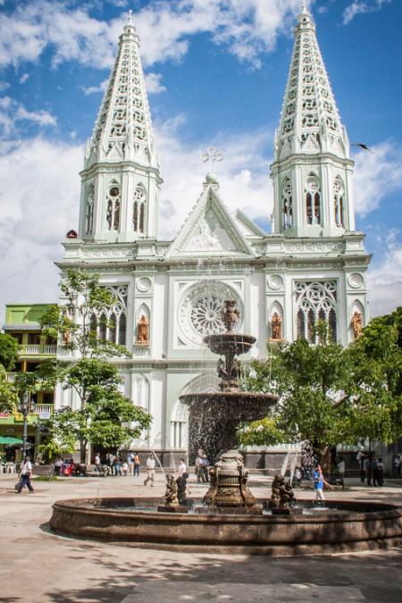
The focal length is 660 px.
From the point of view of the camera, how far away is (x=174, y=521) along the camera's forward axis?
985cm

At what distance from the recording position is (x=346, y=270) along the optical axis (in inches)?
1613

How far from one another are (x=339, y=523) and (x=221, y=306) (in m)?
32.5

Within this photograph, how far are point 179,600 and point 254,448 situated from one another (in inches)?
1246

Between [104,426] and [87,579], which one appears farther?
[104,426]

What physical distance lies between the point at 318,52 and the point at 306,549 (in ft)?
152

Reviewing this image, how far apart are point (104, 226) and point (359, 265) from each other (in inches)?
690

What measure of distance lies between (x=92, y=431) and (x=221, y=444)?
50.7 ft

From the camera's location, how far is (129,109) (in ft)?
159

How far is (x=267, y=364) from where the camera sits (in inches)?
1150

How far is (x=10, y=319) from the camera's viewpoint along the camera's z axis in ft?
166

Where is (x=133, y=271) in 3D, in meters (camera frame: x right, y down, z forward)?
(-4.40, -1.98, 42.86)

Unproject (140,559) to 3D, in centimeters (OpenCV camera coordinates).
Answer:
(-83, 353, 910)

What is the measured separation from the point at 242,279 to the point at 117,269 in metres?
8.32

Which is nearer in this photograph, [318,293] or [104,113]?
[318,293]

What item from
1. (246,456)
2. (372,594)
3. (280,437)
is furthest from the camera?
(246,456)

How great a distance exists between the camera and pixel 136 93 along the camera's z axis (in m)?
49.6

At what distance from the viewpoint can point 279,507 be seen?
479 inches

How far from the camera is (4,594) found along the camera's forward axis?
22.9 ft

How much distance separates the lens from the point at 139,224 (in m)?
46.4

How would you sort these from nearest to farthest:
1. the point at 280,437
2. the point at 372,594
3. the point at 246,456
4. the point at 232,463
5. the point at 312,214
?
the point at 372,594, the point at 232,463, the point at 280,437, the point at 246,456, the point at 312,214

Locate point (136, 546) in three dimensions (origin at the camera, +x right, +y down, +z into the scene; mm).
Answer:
(-978, 3692, 10026)

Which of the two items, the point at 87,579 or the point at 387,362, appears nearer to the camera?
the point at 87,579
